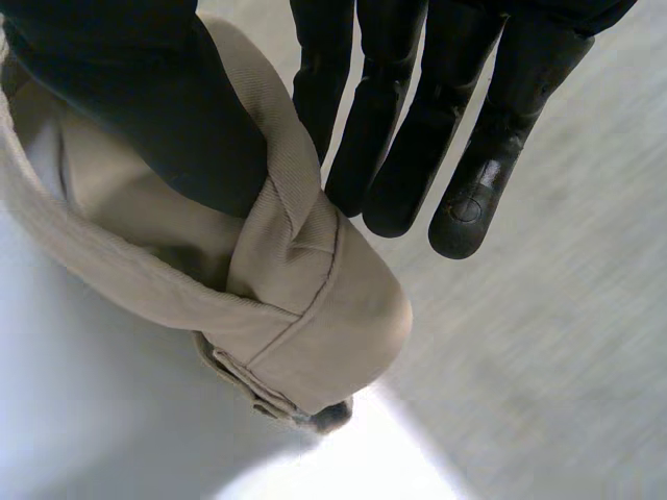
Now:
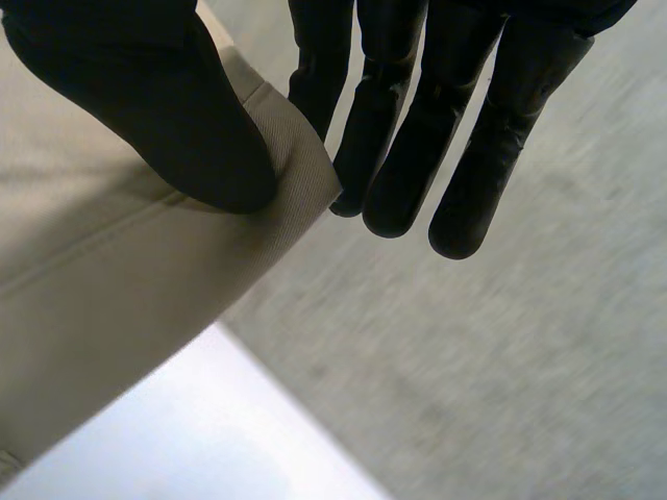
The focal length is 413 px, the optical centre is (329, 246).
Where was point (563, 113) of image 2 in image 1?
out of view
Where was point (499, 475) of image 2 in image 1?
[614, 468]
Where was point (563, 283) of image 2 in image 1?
out of view
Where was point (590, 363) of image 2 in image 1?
out of view
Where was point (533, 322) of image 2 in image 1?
out of view
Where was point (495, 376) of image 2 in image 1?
[627, 359]
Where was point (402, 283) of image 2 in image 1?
[526, 240]
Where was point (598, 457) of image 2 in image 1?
out of view
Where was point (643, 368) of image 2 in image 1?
out of view
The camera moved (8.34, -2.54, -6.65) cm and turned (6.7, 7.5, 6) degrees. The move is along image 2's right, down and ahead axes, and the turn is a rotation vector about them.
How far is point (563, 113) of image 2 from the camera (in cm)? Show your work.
Match in image 1: out of view, so can't triangulate
Depth ≈ 63.5 cm
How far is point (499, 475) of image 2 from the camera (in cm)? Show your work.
Match in image 1: (614, 468)
Lens distortion: small
With the camera's turn undone = (614, 468) rotated by (-6.7, -7.5, -6) degrees = (579, 484)
Disparity in x = 579 − 499 = 80 px
Pixels from centre = 579 − 329 = 250 px
Depth = (focal length × move right − pixels from centre × move ahead) / disparity = (413 × 8.34 − 250 × (-6.65)) / 80 = (3444.42 − (-1662.5)) / 80 = 5106.92 / 80 = 63.8 cm
